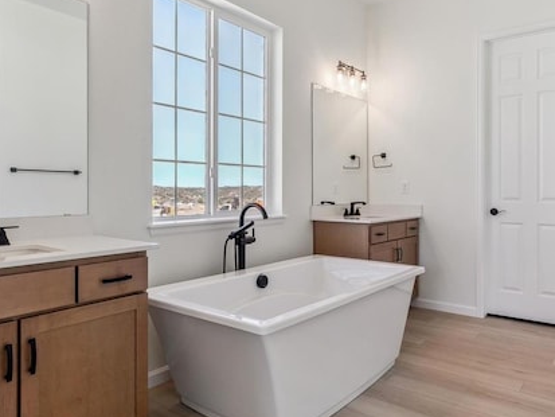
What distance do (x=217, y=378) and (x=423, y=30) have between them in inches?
138

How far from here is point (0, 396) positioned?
56.5 inches

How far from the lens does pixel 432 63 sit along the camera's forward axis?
12.8ft

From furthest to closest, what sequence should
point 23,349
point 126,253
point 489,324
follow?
point 489,324 → point 126,253 → point 23,349

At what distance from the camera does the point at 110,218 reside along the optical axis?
2290 millimetres

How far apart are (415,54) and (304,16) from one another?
1.19 m

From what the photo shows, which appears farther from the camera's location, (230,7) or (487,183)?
(487,183)

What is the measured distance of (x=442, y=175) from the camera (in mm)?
3868

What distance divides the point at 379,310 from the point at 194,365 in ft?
3.35

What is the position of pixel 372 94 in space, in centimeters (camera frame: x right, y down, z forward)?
(95, -113, 430)

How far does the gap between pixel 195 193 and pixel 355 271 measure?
3.95ft

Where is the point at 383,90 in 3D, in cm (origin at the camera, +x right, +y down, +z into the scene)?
(104, -115, 423)

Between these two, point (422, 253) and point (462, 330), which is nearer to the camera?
point (462, 330)

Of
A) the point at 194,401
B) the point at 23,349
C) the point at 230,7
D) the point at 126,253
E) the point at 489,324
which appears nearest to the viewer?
the point at 23,349

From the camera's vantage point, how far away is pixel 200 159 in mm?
2853

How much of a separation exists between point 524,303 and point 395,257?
1121 mm

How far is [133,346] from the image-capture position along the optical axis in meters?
1.81

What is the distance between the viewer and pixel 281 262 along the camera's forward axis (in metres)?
3.07

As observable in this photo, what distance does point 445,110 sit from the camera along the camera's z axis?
384 centimetres

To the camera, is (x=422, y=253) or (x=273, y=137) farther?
(x=422, y=253)

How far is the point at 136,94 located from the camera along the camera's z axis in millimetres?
2403

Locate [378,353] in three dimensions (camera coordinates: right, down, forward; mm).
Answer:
(570, 813, 2450)

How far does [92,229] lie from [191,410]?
1.01m
